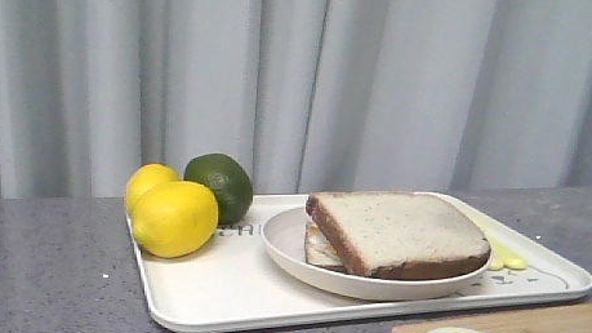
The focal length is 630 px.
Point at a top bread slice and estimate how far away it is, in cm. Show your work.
Position in the image: (388, 235)
Edges: (324, 235), (483, 235)
Apparent size = 483 - 324 = 159 px
Physical size ≈ 13.7 cm
Distance = focal length × physical size / apparent size = 630 × 13.7 / 159 = 54.3 cm
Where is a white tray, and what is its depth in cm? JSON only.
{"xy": [225, 287], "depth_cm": 49.9}
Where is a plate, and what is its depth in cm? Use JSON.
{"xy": [283, 232], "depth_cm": 61.1}
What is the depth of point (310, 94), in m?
0.722
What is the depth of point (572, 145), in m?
0.868
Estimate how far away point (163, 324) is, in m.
0.430
